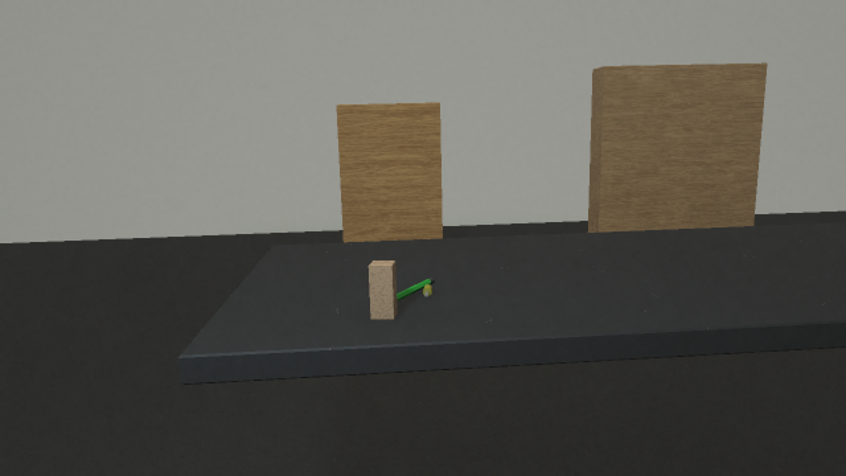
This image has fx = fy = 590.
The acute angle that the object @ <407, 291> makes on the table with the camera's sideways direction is 60 degrees.
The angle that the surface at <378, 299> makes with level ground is 90 degrees.
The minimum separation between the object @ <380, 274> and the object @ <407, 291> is 0.034 m.
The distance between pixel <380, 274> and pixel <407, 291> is 0.100 m.
